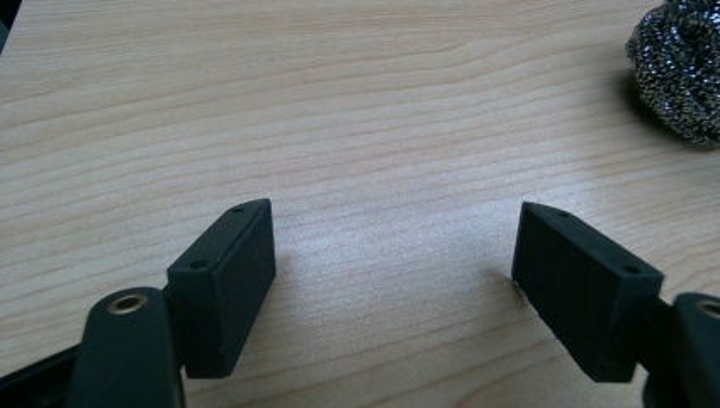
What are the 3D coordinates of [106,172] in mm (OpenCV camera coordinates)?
(-85, -11, 122)

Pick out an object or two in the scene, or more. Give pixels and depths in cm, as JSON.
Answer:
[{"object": "scouring ball", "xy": [683, 72], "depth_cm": 11.7}]

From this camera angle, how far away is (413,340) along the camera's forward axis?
0.324 ft

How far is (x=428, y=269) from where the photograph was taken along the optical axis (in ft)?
0.357

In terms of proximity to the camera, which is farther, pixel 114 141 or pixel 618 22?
pixel 618 22

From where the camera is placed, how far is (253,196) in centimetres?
12.0

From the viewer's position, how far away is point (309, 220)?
0.116 m

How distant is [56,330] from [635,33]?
0.207 metres

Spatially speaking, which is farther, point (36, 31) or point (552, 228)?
point (36, 31)

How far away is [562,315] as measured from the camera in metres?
0.077

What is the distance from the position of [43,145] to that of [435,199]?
136 millimetres

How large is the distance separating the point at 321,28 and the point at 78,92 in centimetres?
10.0

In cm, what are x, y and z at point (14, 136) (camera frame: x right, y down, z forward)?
(-12.1, -2.4, 12.8)

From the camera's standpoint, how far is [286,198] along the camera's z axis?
0.119 metres

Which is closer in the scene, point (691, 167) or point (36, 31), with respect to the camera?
point (691, 167)

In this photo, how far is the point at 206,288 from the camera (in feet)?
0.199

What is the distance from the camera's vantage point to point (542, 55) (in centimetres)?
15.8
